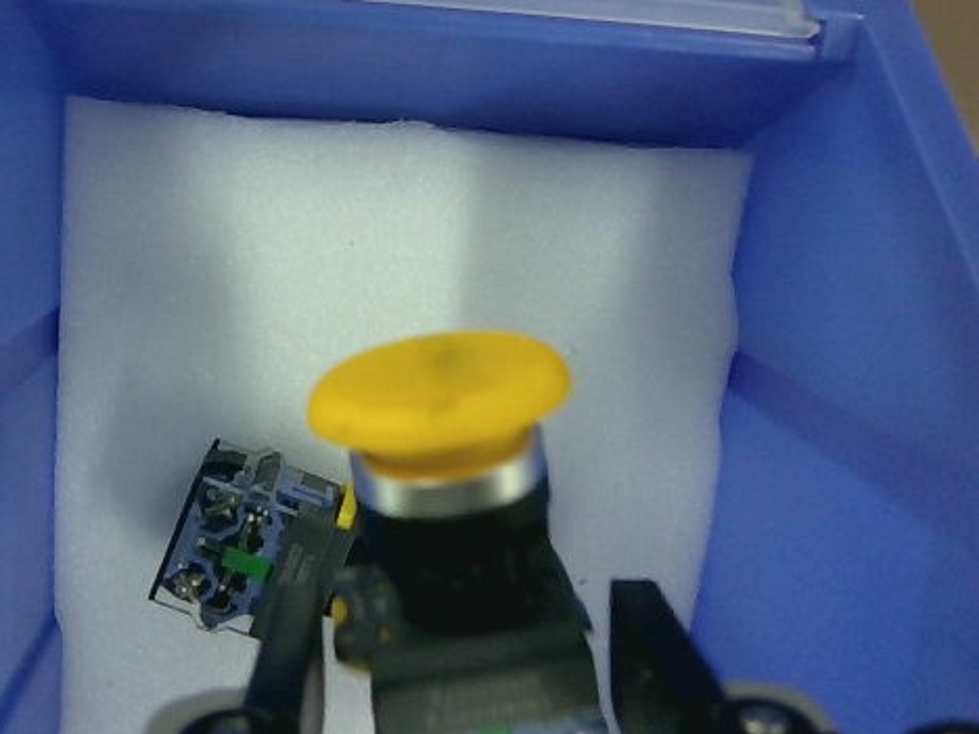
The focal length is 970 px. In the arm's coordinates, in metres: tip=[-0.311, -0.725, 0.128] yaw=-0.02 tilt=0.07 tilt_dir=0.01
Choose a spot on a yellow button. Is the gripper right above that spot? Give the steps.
Yellow button: pixel (415, 404)
Going straight down, the gripper lands at: (465, 634)
Error right in the image ≈ -0.008 m
Error up in the image ≈ 0.041 m
Image right, in the arm's axes = (cos(yaw), sin(yaw)) = (cos(-0.02), sin(-0.02)) = (1.000, -0.020)
Image up, in the arm's axes = (-sin(yaw), cos(yaw)) = (0.020, 1.000)
Move = error right · image right + error up · image up = -0.008 · (1.000, -0.020) + 0.041 · (0.020, 1.000) = (-0.007, 0.041) m
Target = tip + move = (-0.311, -0.725) + (-0.007, 0.041) = (-0.318, -0.684) m
Distance to move = √((-0.007)² + 0.041²) = 0.042 m
Lined up (within 0.02 m)? 0.042 ≥ 0.02, so no
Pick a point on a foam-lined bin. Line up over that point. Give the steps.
Foam-lined bin: pixel (879, 578)
Going straight down, the gripper lands at: (465, 634)
Error right in the image ≈ 0.084 m
Error up in the image ≈ -0.005 m, after correcting for the viewing angle (in raw pixels, the point is above the landing spot)
Image right, in the arm's axes = (cos(yaw), sin(yaw)) = (cos(-0.02), sin(-0.02)) = (1.000, -0.020)
Image up, in the arm's axes = (-sin(yaw), cos(yaw)) = (0.020, 1.000)
Move = error right · image right + error up · image up = 0.084 · (1.000, -0.020) + (-0.005) · (0.020, 1.000) = (0.084, -0.007) m
Target = tip + move = (-0.311, -0.725) + (0.084, -0.007) = (-0.227, -0.732) m
Distance to move = √(0.084² + (-0.007)²) = 0.084 m
Lined up before the move (within 0.02 m)? 0.084 ≥ 0.02, so no
